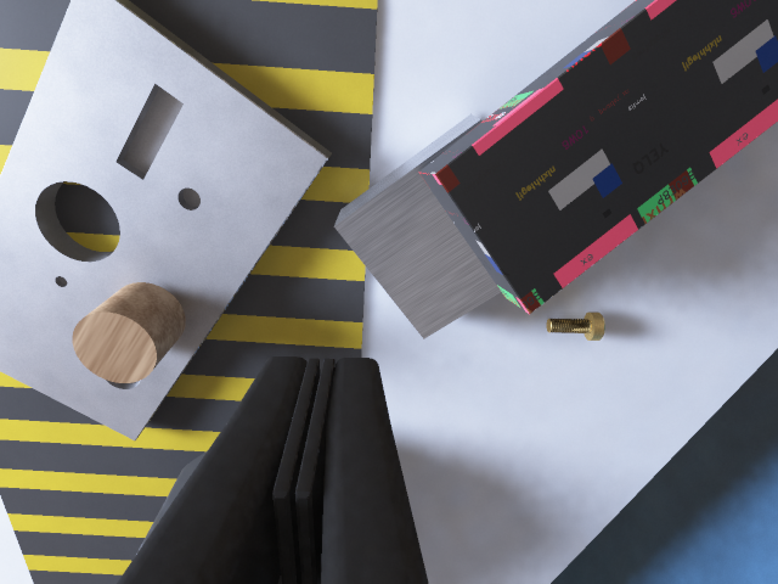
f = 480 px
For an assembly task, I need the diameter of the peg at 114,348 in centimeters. 3.8
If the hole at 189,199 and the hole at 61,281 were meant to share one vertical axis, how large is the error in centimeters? 8.3
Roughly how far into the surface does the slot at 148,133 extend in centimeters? 0.6
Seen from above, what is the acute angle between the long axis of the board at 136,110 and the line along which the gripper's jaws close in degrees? 54
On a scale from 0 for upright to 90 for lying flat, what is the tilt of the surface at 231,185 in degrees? 90
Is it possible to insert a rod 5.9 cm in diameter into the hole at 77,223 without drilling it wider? no
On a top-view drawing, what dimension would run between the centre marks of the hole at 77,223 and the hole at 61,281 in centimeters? 3.5
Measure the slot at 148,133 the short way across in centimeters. 1.3
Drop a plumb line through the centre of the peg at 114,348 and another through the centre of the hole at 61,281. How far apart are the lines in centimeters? 4.5
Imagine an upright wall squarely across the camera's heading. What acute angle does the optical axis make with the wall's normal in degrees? 65
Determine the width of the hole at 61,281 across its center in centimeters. 0.6
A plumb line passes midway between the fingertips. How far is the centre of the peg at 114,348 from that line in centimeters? 12.8
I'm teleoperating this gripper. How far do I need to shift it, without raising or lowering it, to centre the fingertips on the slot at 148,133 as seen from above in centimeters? 10.1
